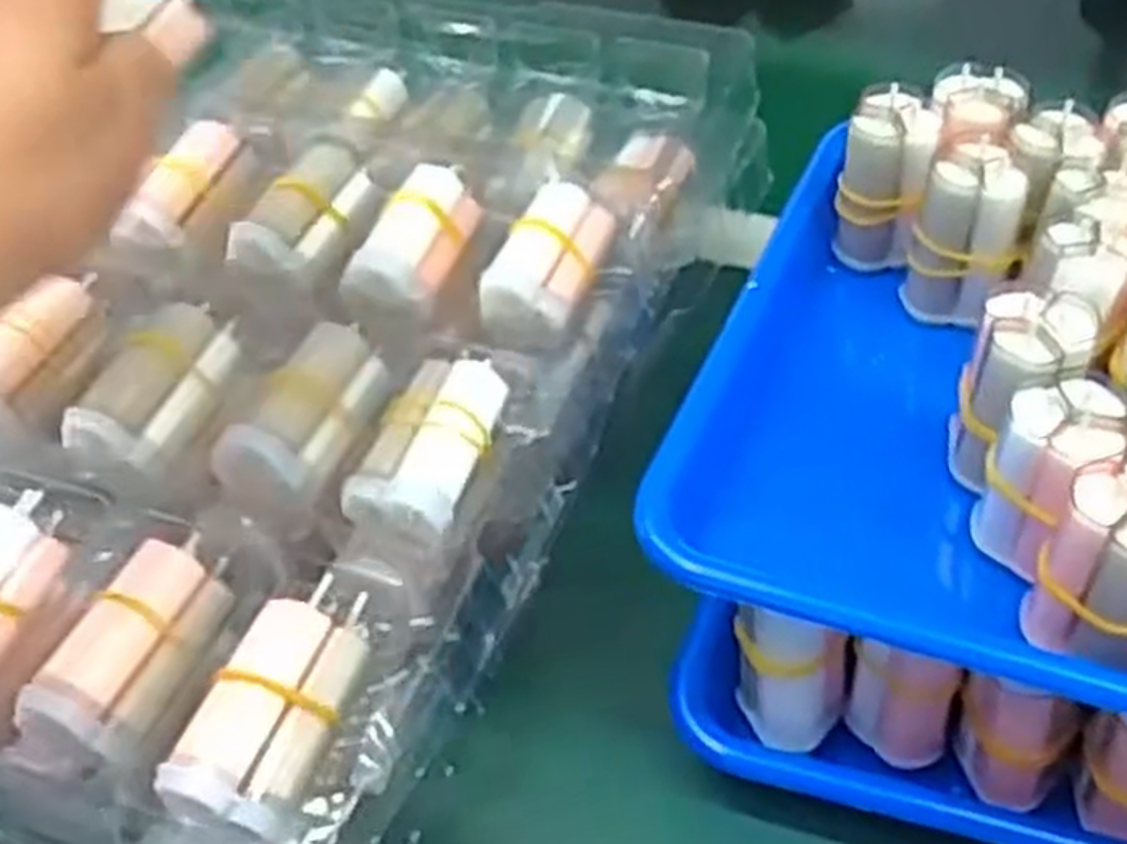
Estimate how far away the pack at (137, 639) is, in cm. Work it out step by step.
Edges: (194, 543), (27, 752)
Real span ≈ 7.8 cm
Apparent span = √((194 − 27)² + (752 − 543)²) = 268 px
Focal length ≈ 1190 px
Distance = focal length × real span ÷ apparent span = 1190 × 7.8 ÷ 268 = 34.6 cm
